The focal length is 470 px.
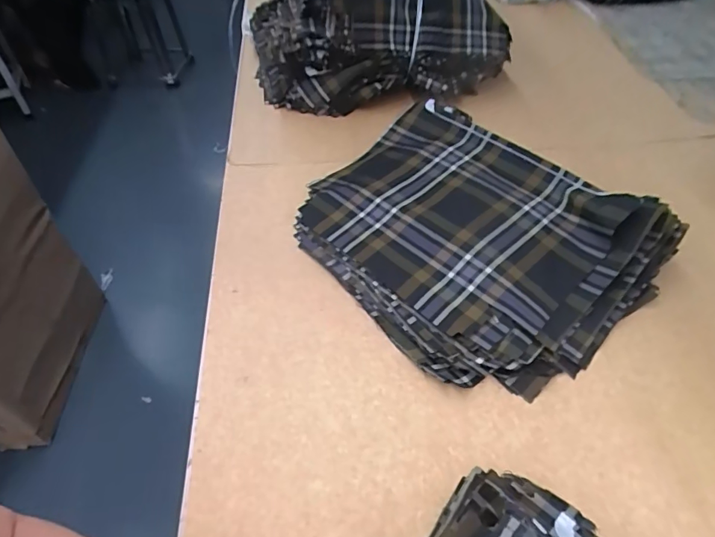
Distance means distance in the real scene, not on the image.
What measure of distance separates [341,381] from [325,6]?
524 millimetres

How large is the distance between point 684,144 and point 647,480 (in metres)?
0.56

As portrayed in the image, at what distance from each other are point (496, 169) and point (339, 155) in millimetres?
222

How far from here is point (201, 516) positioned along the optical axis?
36.1 cm

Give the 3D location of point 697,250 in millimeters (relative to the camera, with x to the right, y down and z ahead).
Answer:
(417, -22, 571)

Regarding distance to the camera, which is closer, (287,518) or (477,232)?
(287,518)

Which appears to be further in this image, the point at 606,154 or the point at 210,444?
the point at 606,154

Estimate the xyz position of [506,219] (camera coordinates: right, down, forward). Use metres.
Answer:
(0.175, -0.058, 0.547)

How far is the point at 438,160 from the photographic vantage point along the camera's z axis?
2.056ft

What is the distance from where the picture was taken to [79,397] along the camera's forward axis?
47.92 inches

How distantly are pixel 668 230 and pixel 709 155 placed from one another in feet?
0.98

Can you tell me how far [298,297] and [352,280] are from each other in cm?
6.3

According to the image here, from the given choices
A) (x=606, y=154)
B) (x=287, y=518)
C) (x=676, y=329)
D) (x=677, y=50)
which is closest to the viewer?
(x=287, y=518)

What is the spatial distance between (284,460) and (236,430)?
50 millimetres

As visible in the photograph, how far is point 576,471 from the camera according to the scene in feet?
1.30

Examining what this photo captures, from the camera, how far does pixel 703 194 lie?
0.65 meters

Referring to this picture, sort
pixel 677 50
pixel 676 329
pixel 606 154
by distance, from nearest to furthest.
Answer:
pixel 676 329 < pixel 606 154 < pixel 677 50

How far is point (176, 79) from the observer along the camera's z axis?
2083 millimetres

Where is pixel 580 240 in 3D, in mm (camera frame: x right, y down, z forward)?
(257, -32, 537)

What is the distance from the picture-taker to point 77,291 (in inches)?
49.35

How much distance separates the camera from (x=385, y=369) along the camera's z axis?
1.500 ft

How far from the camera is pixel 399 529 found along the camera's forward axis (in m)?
0.36

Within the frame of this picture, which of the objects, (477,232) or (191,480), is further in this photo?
(477,232)
